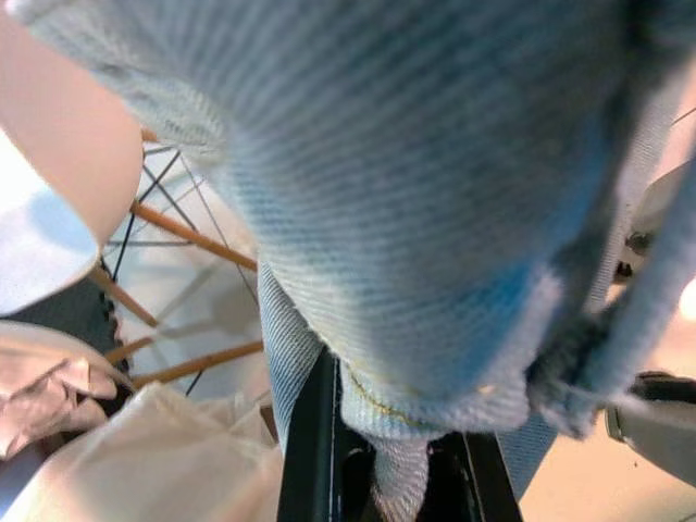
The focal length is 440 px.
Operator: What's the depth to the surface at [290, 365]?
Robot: 4.0 inches.
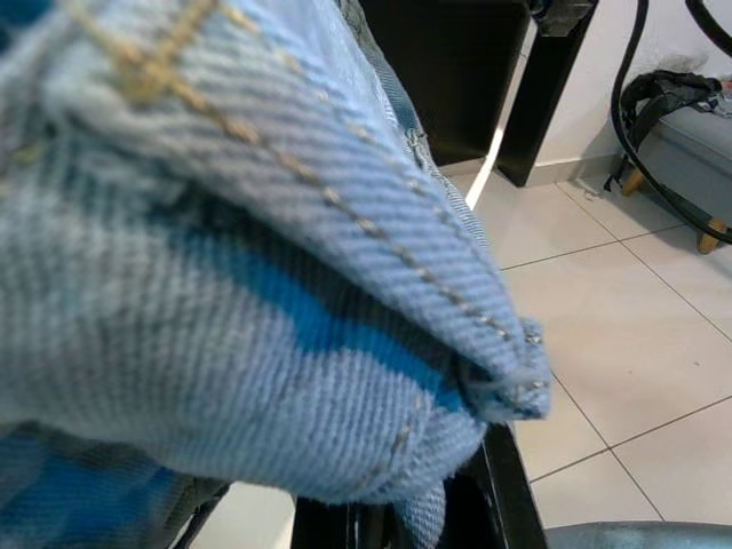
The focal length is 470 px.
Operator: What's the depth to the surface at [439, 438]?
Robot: 2.2 inches.
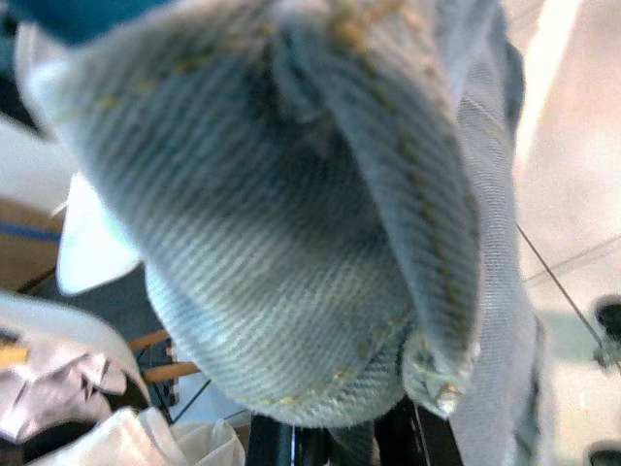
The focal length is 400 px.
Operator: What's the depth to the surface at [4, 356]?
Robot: 17.0 inches.
